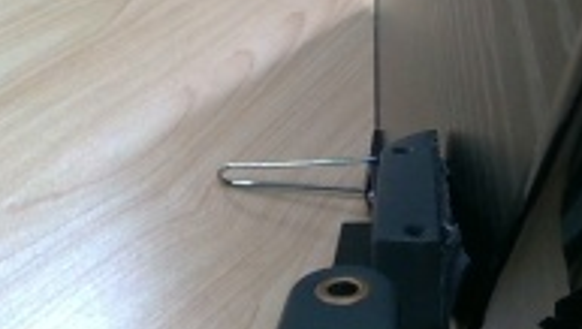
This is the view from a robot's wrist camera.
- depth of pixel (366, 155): 33.4 cm
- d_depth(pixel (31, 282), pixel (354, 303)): 18.5 cm
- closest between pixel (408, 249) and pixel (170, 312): pixel (408, 249)
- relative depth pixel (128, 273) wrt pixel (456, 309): 17.3 cm
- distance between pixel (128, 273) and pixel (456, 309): 19.5 cm
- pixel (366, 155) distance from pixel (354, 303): 26.3 cm
